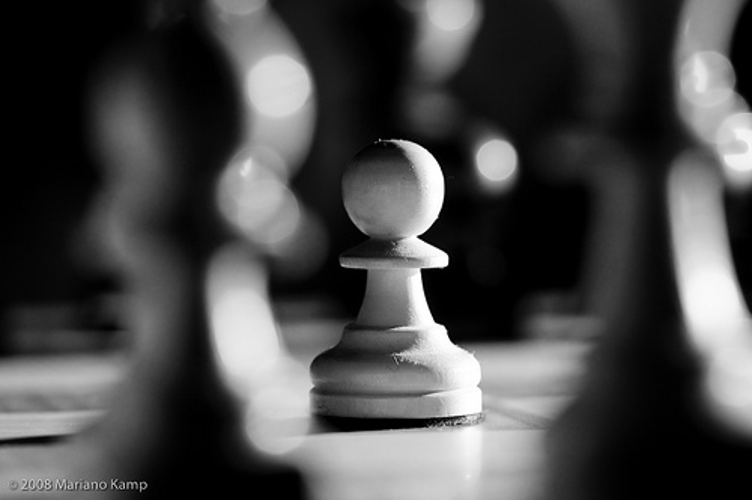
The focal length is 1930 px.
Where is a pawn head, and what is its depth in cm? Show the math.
Pixel: (393, 190)
Edges: (343, 198), (442, 181)
Apparent size = √((442 − 343)² + (198 − 181)²) = 100 px
Real size ≈ 1.7 cm
Distance from the camera = focal length × real size ÷ apparent size = 1930 × 1.7 ÷ 100 = 32.8 cm
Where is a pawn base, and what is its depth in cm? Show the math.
Pixel: (399, 405)
Edges: (312, 405), (482, 404)
Apparent size = √((482 − 312)² + (405 − 404)²) = 170 px
Real size ≈ 2.9 cm
Distance from the camera = focal length × real size ÷ apparent size = 1930 × 2.9 ÷ 170 = 32.9 cm
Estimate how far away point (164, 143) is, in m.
0.224
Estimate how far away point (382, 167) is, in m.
0.323
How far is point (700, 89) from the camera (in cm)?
23.2
